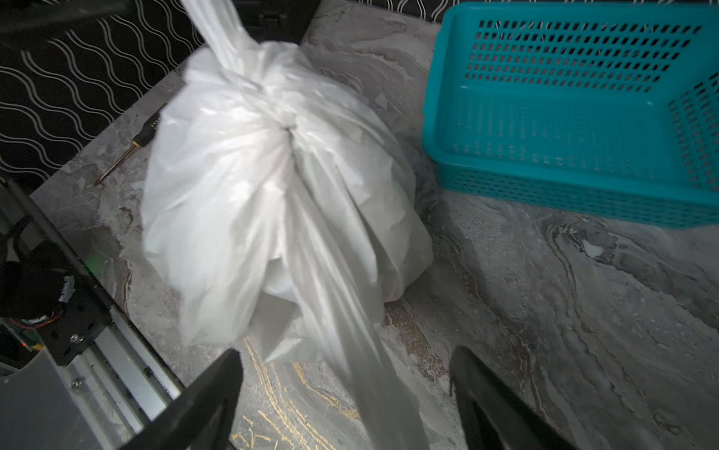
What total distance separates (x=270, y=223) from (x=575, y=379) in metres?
0.348

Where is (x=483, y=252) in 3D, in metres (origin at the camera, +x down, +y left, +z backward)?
(0.038, -0.173, -0.325)

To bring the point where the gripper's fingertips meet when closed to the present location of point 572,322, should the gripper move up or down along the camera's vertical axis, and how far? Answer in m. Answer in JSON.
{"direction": "down", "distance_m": 0.056}

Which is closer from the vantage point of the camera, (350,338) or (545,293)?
(350,338)

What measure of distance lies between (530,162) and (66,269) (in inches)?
27.37

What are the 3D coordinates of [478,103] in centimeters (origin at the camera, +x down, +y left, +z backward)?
(-18.6, -21.9, -42.7)

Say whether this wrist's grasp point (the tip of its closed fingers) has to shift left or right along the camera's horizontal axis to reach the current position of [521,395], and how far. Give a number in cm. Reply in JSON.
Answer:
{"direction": "right", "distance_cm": 17.8}

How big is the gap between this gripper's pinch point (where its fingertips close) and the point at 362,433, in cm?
22.8

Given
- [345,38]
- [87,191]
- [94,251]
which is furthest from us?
[345,38]

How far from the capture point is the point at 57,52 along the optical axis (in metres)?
0.447

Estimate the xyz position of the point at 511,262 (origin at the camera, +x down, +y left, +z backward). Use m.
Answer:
(0.049, -0.204, -0.316)

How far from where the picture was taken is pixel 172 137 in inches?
4.54

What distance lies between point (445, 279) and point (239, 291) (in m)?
0.268

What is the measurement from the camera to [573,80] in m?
0.391

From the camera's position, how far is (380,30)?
53.3 centimetres

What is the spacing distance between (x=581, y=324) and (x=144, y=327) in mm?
535

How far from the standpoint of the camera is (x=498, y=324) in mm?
289

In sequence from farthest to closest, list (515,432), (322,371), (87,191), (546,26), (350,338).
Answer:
1. (87,191)
2. (546,26)
3. (322,371)
4. (350,338)
5. (515,432)

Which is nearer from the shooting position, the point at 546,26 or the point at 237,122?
the point at 237,122

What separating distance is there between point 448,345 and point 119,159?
0.609 meters

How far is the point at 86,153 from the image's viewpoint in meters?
0.482

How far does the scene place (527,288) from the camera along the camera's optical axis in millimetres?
302

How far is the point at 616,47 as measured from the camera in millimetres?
347

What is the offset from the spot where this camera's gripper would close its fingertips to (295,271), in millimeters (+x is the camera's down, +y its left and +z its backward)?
(-32, 22, -5)

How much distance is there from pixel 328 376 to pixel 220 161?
0.262 m

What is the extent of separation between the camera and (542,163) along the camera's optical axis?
36.8cm
